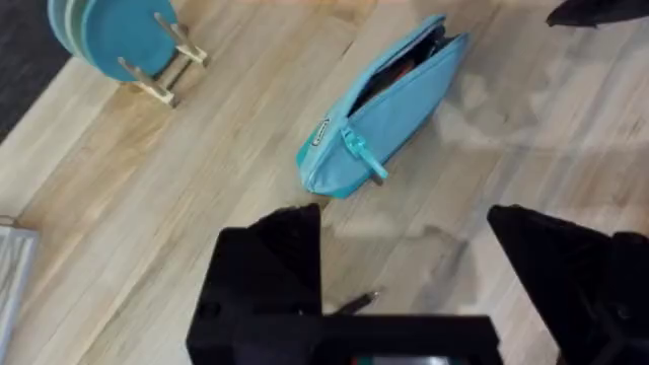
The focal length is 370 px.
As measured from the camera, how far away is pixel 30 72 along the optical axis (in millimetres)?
1546

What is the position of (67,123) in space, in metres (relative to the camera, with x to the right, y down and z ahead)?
(-0.333, -0.082, 0.483)

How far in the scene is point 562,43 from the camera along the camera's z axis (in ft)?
1.47

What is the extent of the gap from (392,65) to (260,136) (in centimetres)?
18.1

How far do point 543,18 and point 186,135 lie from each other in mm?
468

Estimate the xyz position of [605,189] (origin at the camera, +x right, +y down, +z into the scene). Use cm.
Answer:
(31.5, 0.3, 40.9)

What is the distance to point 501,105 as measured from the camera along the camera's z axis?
439 millimetres

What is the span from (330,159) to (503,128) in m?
0.22

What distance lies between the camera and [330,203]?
0.43m

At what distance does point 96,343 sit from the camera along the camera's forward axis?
423 millimetres

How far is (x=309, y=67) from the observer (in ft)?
1.54

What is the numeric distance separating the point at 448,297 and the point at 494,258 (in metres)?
0.07

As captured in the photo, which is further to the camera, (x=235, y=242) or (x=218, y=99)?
(x=218, y=99)

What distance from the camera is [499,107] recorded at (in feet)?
1.44

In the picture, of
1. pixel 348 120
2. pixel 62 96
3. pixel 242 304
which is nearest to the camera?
pixel 242 304

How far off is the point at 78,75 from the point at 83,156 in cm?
11.6

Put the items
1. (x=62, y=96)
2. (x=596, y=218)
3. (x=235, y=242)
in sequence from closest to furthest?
(x=235, y=242) → (x=596, y=218) → (x=62, y=96)

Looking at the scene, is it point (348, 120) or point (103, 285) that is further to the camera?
point (103, 285)

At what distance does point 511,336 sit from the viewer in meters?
0.39

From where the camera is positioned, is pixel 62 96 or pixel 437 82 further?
pixel 62 96

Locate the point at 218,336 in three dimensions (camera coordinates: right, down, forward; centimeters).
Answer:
(-2.7, 4.0, 9.8)

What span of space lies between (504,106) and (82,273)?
0.54 metres

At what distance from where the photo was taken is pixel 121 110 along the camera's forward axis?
0.48 meters
